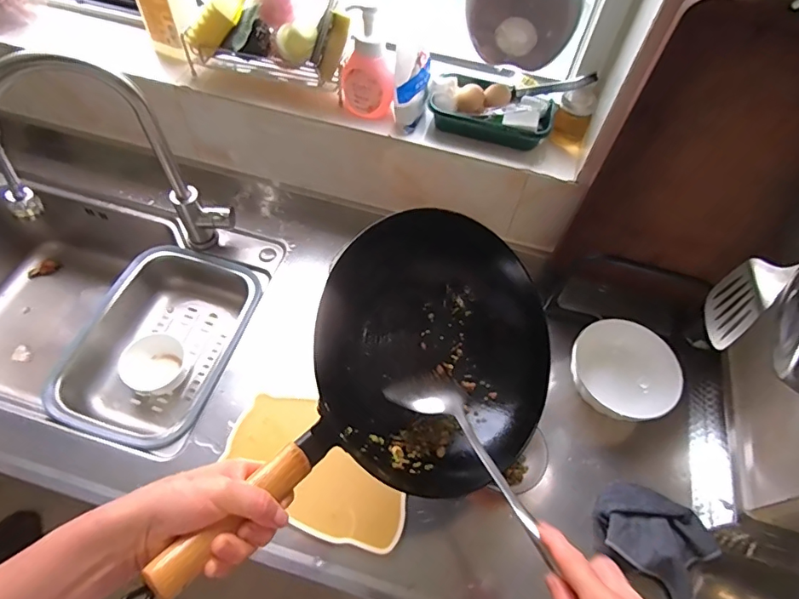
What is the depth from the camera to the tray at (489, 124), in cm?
77.1
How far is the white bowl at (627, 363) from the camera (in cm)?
77.0
